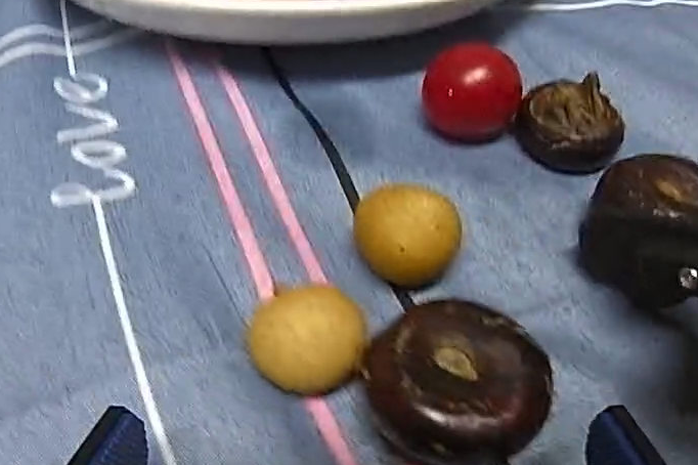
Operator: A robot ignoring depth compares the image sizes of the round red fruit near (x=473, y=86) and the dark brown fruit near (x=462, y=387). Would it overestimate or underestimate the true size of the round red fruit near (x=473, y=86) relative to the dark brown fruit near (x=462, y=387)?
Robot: underestimate
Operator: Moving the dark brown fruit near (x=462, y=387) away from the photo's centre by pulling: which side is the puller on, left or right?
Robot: right
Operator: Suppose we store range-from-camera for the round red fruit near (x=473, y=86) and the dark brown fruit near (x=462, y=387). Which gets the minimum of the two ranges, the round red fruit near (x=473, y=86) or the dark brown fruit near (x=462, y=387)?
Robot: the dark brown fruit
